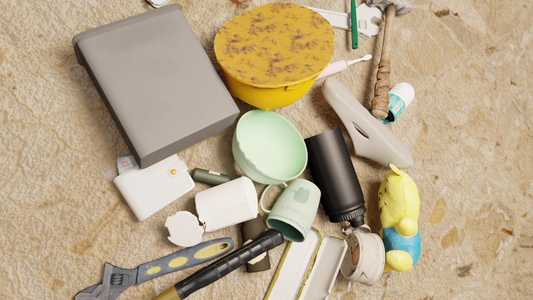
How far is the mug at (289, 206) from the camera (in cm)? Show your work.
Edge pixels: (312, 182), (284, 238)
Actual size ≈ 12.2 cm
Size in pixels = √((312 − 284)² + (238 − 182)²) = 63 px
Focal length ≈ 380 px
Depth = focal length × actual size ÷ size in pixels = 380 × 12.2 ÷ 63 = 73.6 cm
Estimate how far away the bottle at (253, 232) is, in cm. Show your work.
Edge pixels: (258, 212), (265, 270)
Actual size ≈ 11.1 cm
Size in pixels = √((265 − 258)² + (270 − 212)²) = 58 px
Depth = focal length × actual size ÷ size in pixels = 380 × 11.1 ÷ 58 = 72.7 cm
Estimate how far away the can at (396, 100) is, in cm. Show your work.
Edge pixels: (410, 85), (380, 120)
Actual size ≈ 10.7 cm
Size in pixels = √((410 − 380)² + (120 − 85)²) = 46 px
Depth = focal length × actual size ÷ size in pixels = 380 × 10.7 ÷ 46 = 88.4 cm
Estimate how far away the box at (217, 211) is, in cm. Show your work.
Edge pixels: (168, 231), (256, 192)
Actual size ≈ 16.9 cm
Size in pixels = √((256 − 168)² + (231 − 192)²) = 96 px
Depth = focal length × actual size ÷ size in pixels = 380 × 16.9 ÷ 96 = 66.9 cm
